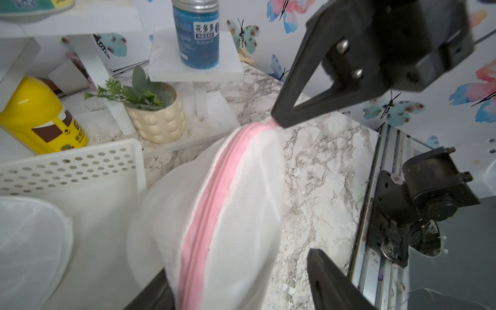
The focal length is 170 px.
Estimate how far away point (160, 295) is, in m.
0.06
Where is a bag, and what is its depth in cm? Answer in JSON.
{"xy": [205, 228], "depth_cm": 7.1}
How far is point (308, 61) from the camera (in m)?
0.11
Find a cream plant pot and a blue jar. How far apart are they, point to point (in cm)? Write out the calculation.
Cream plant pot: pixel (161, 125), depth ≈ 32.6 cm
Blue jar: pixel (195, 13), depth ≈ 22.7 cm
Difference across the image ≈ 15.3 cm
Depth difference = 32.6 - 22.7 = 9.9 cm
Distance = sqrt(difference across the image^2 + depth difference^2) = sqrt(15.3^2 + 9.9^2) = 18.2 cm
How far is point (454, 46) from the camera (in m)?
0.08
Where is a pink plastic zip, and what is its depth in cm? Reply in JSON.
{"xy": [195, 247], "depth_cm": 6.8}
